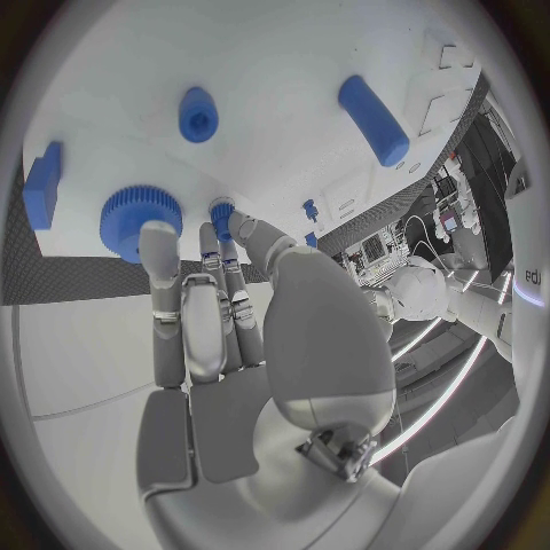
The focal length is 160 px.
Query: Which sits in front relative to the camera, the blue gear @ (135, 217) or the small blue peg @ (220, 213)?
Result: the blue gear
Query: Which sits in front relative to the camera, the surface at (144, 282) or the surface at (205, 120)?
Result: the surface at (205, 120)
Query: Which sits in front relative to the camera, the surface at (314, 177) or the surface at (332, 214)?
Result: the surface at (314, 177)
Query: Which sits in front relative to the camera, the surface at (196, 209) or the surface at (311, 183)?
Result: the surface at (196, 209)
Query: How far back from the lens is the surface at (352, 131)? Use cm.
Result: 8.8 cm
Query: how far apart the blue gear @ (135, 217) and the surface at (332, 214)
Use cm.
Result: 23.9 cm
